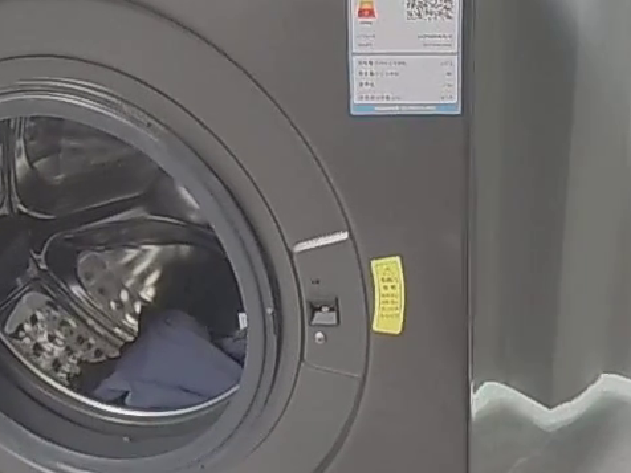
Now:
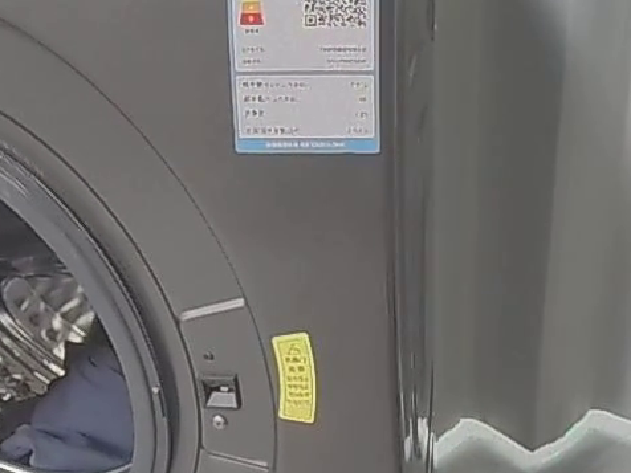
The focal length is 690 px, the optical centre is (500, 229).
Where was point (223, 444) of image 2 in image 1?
[322, 357]
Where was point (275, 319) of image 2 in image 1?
[374, 247]
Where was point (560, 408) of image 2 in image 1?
[576, 370]
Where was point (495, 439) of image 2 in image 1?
[518, 400]
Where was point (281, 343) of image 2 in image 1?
[378, 266]
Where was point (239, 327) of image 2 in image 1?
[343, 256]
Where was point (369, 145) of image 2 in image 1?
[453, 108]
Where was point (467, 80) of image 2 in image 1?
[490, 72]
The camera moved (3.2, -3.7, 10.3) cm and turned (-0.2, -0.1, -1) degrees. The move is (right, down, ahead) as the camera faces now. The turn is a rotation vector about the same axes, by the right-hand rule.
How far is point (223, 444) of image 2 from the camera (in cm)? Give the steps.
Same point in image 1: (322, 357)
Lens distortion: too large to triangulate
Depth ≈ 36.9 cm
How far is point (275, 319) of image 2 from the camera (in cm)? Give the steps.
Same point in image 1: (374, 247)
Lens distortion: too large to triangulate
Depth ≈ 33.5 cm
